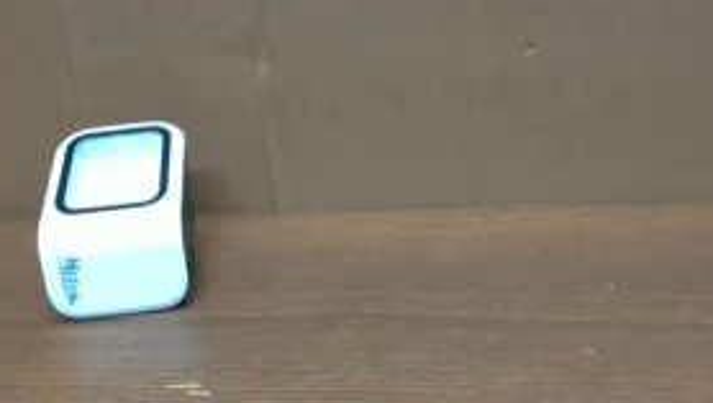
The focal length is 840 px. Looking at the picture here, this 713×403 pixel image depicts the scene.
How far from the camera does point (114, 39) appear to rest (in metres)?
0.631

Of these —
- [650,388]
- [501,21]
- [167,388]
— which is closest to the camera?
[650,388]

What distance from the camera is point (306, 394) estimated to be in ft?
1.414

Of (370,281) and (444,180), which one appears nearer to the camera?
(370,281)

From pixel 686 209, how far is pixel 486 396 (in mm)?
267

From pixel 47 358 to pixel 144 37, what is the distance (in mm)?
260

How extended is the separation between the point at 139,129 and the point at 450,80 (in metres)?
0.223

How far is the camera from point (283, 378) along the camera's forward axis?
0.448 metres

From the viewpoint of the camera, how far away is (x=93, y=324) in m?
0.519

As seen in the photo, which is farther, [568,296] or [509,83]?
[509,83]

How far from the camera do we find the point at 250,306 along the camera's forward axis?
0.524 metres

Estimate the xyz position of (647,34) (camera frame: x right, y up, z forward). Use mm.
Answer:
(196, 112, 573)

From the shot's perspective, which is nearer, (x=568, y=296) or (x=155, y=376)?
(x=155, y=376)

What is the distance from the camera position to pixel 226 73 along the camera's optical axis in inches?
24.71

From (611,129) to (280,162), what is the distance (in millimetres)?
246

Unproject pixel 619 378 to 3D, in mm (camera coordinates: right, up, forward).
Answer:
(134, -90, 422)

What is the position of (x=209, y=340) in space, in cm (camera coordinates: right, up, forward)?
(-8.8, -8.2, 48.8)

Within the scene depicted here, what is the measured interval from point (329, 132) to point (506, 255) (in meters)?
0.167

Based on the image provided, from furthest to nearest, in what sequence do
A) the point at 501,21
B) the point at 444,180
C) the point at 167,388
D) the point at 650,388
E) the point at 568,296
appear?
the point at 444,180 > the point at 501,21 > the point at 568,296 > the point at 167,388 > the point at 650,388

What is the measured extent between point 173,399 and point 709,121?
40.7 cm

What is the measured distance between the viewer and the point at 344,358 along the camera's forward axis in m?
0.459

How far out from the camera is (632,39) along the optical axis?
0.576 meters

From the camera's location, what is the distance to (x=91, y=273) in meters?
0.511
